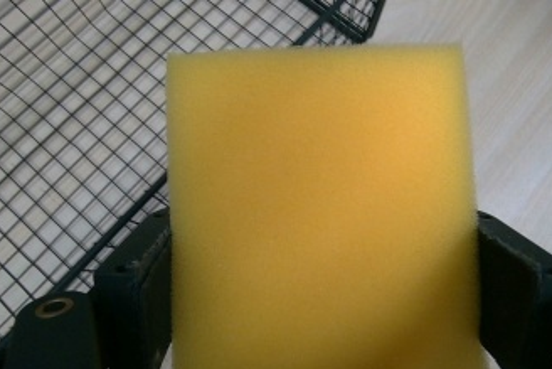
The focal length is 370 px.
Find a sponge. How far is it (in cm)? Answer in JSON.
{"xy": [318, 228], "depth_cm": 7.1}
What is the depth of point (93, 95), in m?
0.231
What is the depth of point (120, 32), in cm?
24.0
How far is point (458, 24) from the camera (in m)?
0.241
